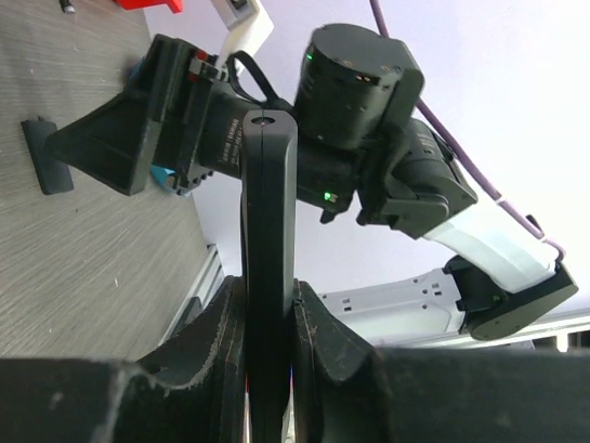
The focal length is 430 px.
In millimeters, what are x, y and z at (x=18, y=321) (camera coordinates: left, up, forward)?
(176, -63, 260)

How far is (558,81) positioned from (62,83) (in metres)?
0.766

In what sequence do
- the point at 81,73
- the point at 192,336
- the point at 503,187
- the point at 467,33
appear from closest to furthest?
the point at 192,336, the point at 81,73, the point at 467,33, the point at 503,187

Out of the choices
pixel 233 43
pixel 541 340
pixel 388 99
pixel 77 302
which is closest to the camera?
pixel 388 99

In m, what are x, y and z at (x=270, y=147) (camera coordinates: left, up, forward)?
(0.005, 0.016, 0.091)

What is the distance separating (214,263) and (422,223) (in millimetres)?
536

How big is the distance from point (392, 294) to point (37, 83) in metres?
0.407

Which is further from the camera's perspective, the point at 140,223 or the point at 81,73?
the point at 140,223

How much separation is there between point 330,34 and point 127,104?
0.434 feet

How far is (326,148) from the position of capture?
0.287m

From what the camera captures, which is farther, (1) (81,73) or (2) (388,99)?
(1) (81,73)

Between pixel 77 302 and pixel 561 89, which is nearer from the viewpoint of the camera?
pixel 77 302

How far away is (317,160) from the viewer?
0.287 m

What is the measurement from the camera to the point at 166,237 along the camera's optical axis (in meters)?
0.560

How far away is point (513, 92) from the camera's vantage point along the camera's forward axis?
750 mm

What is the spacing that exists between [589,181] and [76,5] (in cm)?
85.7

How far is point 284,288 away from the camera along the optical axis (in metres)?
0.105

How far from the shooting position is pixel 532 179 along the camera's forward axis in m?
0.790

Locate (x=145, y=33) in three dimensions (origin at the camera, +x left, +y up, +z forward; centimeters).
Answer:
(23.0, 28.9, 65.0)

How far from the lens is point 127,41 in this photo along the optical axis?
1.838 feet

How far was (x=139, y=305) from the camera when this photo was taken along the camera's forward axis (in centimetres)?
43.5

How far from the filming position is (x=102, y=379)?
0.104ft

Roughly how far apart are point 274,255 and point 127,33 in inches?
22.76
